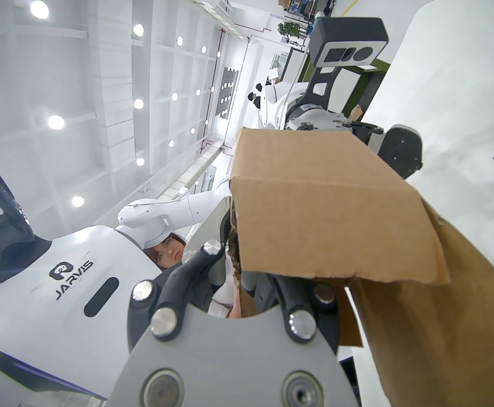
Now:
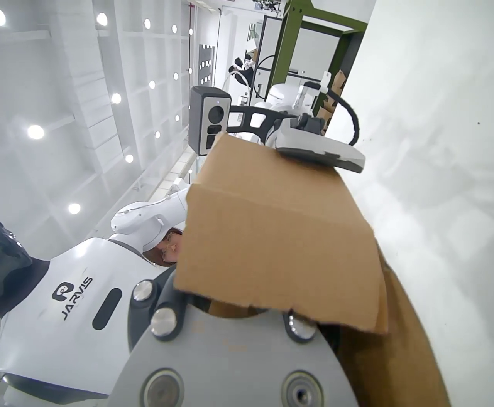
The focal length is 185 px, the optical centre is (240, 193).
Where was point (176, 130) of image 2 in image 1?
[190, 142]
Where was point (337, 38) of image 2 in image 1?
[358, 75]
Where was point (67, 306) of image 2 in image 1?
[62, 286]
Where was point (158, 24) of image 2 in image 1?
[190, 43]
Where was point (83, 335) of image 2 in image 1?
[73, 319]
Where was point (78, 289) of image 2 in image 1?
[76, 271]
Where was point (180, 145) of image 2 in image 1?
[191, 156]
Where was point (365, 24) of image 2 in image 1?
[387, 64]
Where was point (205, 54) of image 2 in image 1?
[228, 77]
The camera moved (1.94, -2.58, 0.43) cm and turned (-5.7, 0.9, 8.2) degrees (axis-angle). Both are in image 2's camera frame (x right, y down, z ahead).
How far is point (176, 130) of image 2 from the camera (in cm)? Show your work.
Match in image 1: (190, 142)
Lens distortion: small
With the camera's turn undone = (190, 142) rotated by (5.7, -0.9, -8.2) degrees = (177, 130)
Shift in x = 177 - 176 = 1 px, too small to triangulate
Depth ≈ 601.5 cm
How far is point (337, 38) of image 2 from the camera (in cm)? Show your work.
Match in image 1: (358, 75)
Lens distortion: too large to triangulate
Depth ≈ 84.2 cm
